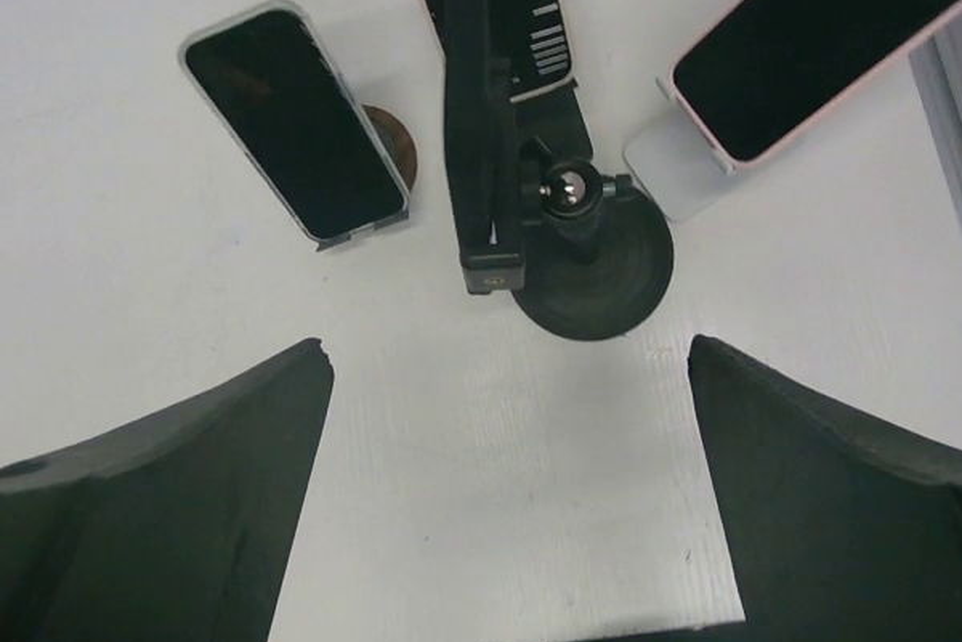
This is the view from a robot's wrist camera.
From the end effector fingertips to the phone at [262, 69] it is 0.270 m.
